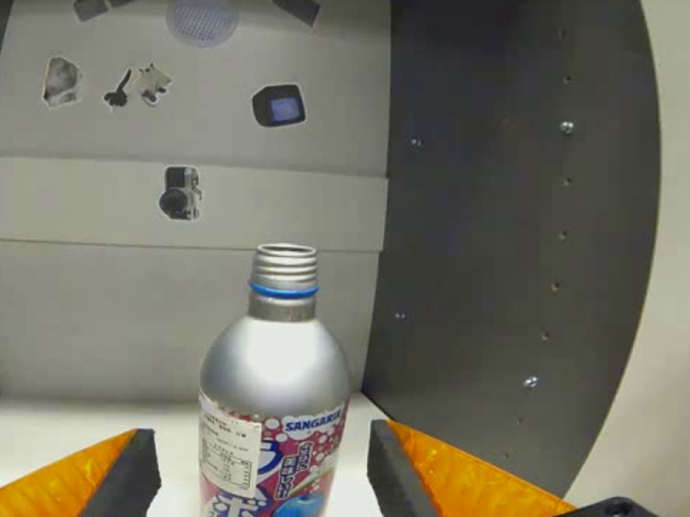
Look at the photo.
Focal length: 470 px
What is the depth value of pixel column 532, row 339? Approximately 0.234 m
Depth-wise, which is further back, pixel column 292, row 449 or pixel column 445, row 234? Pixel column 445, row 234
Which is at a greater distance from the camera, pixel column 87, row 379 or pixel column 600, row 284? Pixel column 87, row 379
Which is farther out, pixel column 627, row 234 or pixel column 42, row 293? Pixel column 42, row 293
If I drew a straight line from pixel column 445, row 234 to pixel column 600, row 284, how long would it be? Approximately 0.132 m
